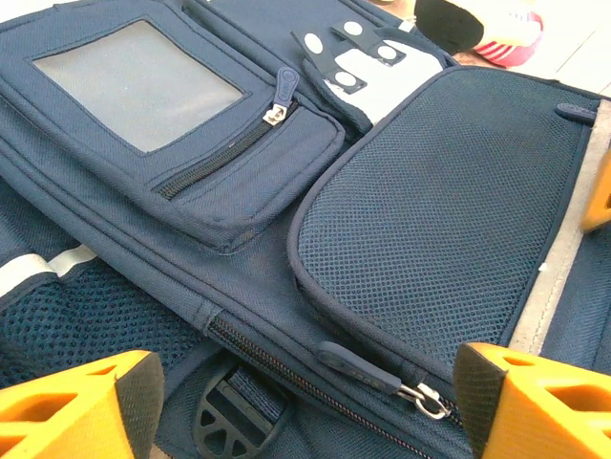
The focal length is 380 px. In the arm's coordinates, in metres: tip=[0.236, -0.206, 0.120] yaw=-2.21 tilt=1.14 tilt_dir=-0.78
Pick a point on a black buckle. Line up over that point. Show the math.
Black buckle: at (234, 421)
Where the gripper would land: (271, 407)
Offset right in the image ~ -0.012 m
Offset up in the image ~ -0.004 m
Image right, in the arm's axes = (cos(yaw), sin(yaw)) = (cos(-2.21), sin(-2.21)) = (-0.597, -0.803)
Image up, in the arm's axes = (-sin(yaw), cos(yaw)) = (0.803, -0.597)
Move = offset right * image right + offset up * image up = -0.012 * (-0.597, -0.803) + (-0.004) * (0.803, -0.597) = (0.004, 0.012) m
New position = tip + move = (0.236, -0.206) + (0.004, 0.012) = (0.240, -0.194) m
Distance to move = sqrt(0.004**2 + 0.012**2) = 0.013 m
Lined up before the move (within 0.02 m)? 0.013 < 0.02, so yes
